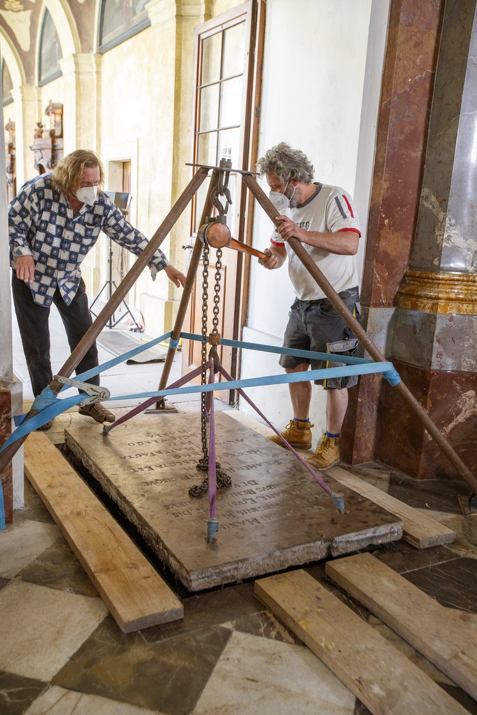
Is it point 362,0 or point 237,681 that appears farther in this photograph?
point 362,0

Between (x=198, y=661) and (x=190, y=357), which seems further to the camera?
(x=190, y=357)

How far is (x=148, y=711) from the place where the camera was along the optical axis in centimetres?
169

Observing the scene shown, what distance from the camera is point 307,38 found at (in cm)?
386

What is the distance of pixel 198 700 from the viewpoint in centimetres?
174

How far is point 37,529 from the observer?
266 cm

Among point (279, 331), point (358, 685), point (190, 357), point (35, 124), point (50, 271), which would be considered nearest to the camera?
point (358, 685)

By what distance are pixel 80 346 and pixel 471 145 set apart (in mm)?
2292

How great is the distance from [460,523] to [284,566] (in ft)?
3.43

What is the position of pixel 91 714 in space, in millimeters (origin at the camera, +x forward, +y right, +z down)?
(1667, -395, 963)

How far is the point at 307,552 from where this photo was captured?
8.00 feet

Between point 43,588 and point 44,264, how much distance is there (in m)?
1.98

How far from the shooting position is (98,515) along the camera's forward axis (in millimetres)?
2674

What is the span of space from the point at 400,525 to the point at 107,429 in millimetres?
1691

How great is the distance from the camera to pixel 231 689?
179 cm

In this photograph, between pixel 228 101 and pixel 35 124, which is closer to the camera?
pixel 228 101

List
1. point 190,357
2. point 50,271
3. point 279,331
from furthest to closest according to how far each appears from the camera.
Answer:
point 190,357 > point 279,331 > point 50,271

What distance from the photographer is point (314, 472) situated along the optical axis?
8.83 feet

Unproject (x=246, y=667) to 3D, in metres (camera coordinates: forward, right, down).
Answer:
(1.88, 0.02, 0.94)

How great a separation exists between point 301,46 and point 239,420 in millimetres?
2533

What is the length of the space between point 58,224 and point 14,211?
0.24 metres

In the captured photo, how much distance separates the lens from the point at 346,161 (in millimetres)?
3592

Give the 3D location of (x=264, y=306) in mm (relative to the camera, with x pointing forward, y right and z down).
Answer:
(4477, 189, -367)
